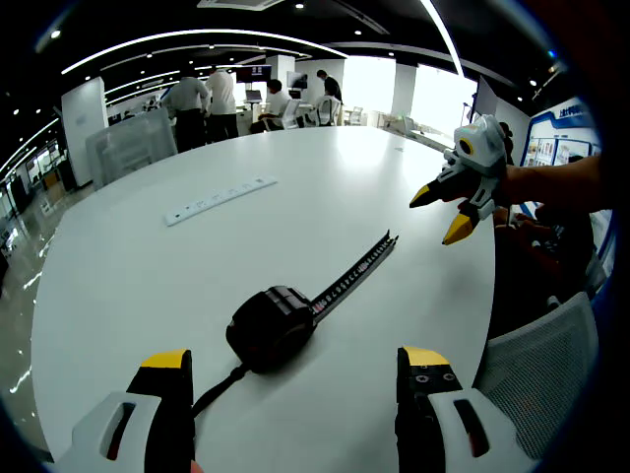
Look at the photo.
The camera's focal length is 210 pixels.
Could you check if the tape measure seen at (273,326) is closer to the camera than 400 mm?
yep
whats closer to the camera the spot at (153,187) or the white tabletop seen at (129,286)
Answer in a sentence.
The nearer one is the white tabletop seen at (129,286).
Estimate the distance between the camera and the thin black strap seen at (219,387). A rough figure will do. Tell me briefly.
169 mm, roughly.
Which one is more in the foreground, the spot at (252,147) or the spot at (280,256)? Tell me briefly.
The spot at (280,256).
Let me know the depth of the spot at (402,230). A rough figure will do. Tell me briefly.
Estimated at 390 mm.
